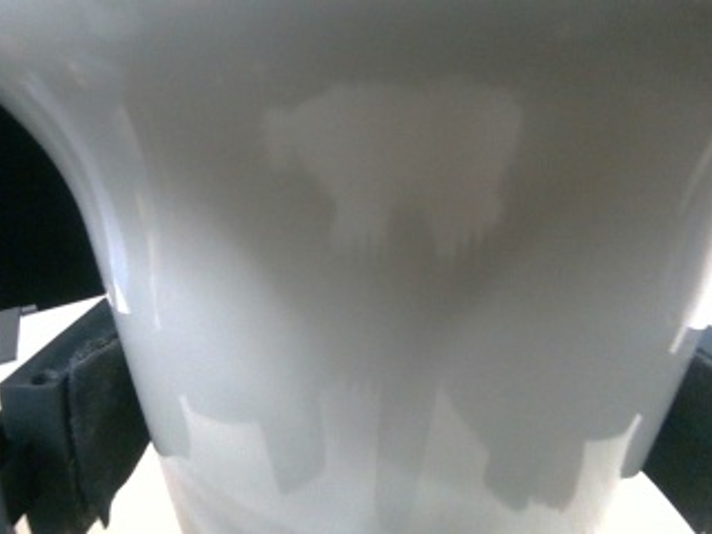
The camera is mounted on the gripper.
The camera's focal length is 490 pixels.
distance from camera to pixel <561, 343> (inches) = 2.1
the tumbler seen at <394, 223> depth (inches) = 1.7
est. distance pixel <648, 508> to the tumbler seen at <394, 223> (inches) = 6.9
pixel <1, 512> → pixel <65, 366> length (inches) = 0.8
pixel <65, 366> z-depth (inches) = 2.5
